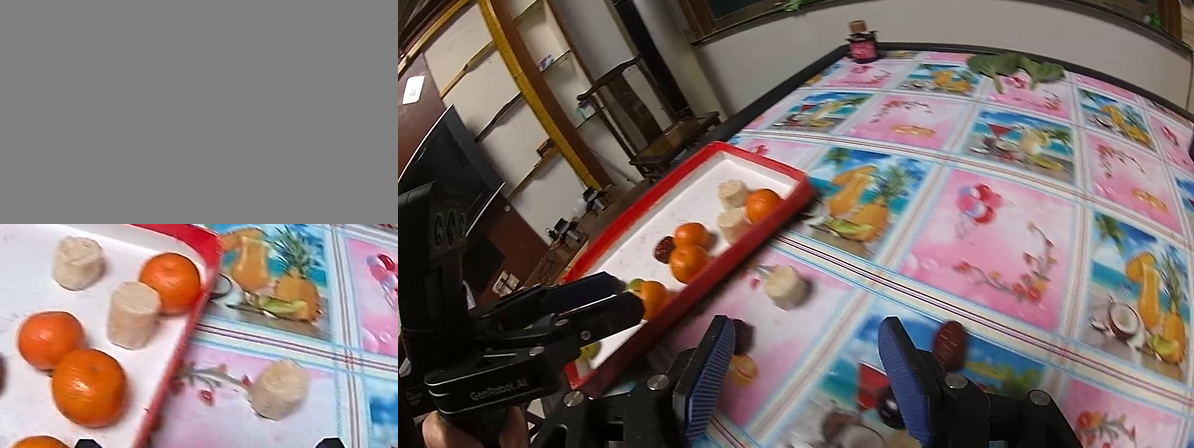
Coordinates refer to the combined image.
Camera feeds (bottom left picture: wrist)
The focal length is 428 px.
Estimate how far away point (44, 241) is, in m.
0.282
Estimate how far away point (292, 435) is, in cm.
22.1
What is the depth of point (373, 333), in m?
0.284
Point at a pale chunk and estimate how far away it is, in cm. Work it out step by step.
Position in the image: (280, 390)
Edges: (257, 413), (301, 366)
Span in pixels = sqrt((301 - 257)**2 + (413 - 366)**2) = 64 px
Physical span ~ 3.3 cm
Distance from the camera = focal length * physical span / span in pixels = 428 * 3.3 / 64 = 22.1 cm
